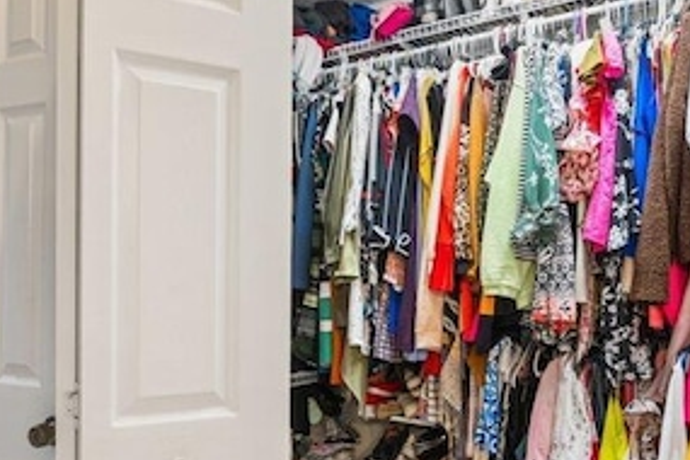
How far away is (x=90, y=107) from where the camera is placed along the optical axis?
1101mm

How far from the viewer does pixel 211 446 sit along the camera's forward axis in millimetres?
1217

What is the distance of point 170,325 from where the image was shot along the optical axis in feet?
3.88

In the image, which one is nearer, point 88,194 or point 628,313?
point 88,194

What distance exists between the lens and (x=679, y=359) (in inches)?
71.7

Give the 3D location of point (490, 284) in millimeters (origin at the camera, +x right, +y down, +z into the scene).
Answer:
(399, 159, 1977)

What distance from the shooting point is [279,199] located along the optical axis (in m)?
1.37

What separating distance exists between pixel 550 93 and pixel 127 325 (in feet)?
4.58

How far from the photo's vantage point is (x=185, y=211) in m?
1.22

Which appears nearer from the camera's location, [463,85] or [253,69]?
[253,69]

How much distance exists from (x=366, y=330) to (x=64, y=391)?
50.3 inches

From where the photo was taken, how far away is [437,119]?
7.33ft

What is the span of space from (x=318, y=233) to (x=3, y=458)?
125cm

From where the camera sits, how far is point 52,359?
54.4 inches

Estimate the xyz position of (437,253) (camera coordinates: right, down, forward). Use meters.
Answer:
(0.27, 0.07, 2.09)

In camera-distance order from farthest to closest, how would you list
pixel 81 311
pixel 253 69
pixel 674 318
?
pixel 674 318 → pixel 253 69 → pixel 81 311

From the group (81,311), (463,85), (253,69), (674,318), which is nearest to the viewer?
(81,311)

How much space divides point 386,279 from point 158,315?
1129mm

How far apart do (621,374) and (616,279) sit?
25 centimetres

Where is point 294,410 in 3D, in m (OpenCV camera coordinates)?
(-0.20, 0.68, 2.52)

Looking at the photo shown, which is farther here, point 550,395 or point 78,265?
point 550,395

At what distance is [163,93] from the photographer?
120 centimetres

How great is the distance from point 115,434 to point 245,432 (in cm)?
27
